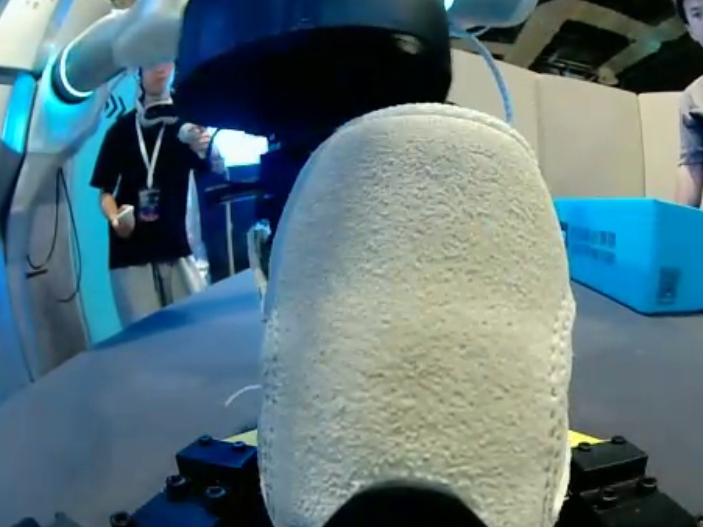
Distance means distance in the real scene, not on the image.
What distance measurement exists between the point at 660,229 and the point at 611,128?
205.2 centimetres

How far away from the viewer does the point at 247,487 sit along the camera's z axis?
2.63 inches

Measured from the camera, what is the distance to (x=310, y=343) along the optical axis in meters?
0.062

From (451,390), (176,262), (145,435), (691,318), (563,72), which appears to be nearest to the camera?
(451,390)

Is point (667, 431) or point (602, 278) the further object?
point (602, 278)

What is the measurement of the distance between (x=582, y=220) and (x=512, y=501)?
1.717 feet

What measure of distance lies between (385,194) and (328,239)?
0.015 meters

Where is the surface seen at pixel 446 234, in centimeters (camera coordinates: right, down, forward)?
(1.8, -0.6, 6.1)

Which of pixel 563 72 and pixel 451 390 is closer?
pixel 451 390

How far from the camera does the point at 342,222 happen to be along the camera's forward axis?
6.8 centimetres

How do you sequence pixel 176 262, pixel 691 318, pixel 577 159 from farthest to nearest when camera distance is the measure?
pixel 577 159 → pixel 176 262 → pixel 691 318

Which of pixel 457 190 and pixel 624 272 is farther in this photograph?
pixel 624 272

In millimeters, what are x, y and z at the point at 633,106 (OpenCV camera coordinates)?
(1849, -1202, 1454)

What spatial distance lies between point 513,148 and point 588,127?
227.7cm

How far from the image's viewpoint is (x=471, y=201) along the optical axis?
2.47 inches

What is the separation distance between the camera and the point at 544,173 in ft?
5.653

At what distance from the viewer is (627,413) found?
0.122m

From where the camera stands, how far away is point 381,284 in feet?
0.199

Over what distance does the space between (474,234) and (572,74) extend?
581.6 centimetres

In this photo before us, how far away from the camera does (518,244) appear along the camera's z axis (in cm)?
6.1

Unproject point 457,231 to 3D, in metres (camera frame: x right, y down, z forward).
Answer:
(0.020, -0.006, 0.061)

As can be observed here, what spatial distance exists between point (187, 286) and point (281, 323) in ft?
4.353

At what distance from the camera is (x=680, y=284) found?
249mm
